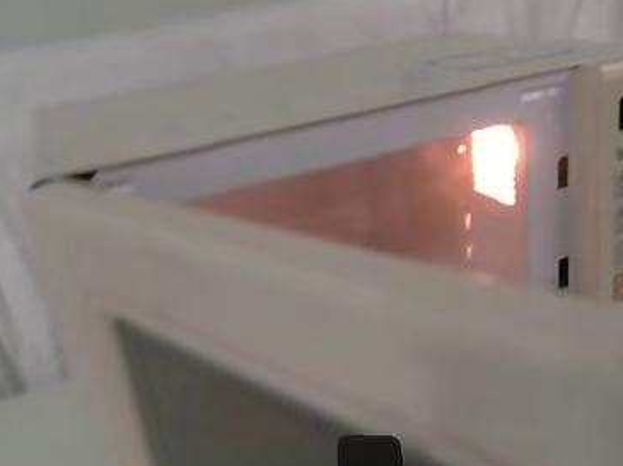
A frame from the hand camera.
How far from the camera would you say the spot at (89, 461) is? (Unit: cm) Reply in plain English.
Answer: The spot at (89, 461) appears at a camera distance of 53.2cm.
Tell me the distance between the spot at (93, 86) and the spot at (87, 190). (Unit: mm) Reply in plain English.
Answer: The distance of the spot at (93, 86) from the spot at (87, 190) is about 359mm.
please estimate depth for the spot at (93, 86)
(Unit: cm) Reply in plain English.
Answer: The spot at (93, 86) lies at roughly 64.7cm from the camera.
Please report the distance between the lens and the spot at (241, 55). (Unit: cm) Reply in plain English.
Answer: The spot at (241, 55) has a depth from the camera of 68.7cm.
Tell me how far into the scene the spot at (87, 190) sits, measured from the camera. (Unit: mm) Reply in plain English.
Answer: The distance between the lens and the spot at (87, 190) is 325mm.
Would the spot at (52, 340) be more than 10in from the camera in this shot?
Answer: Yes
